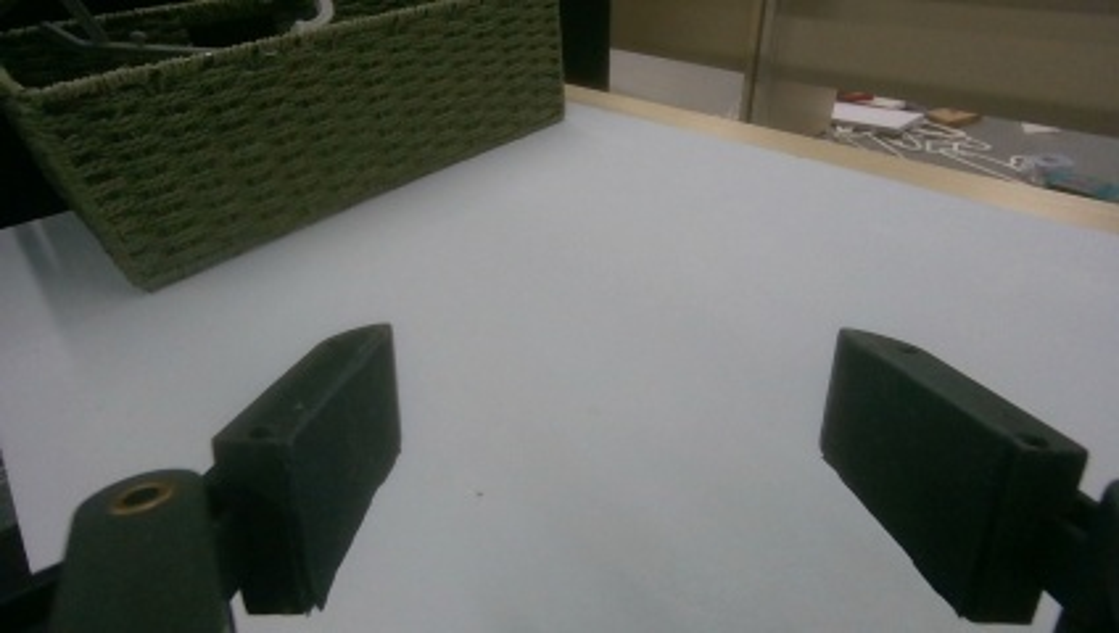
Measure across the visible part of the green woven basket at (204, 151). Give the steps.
Physical size ≈ 37.8 cm
Opposite edges: (41, 162), (561, 117)
Size in pixels = √((561 − 41)² + (162 − 117)²) = 522 px
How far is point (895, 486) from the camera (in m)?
0.083
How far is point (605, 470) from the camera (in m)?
0.229
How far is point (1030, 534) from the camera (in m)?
0.068
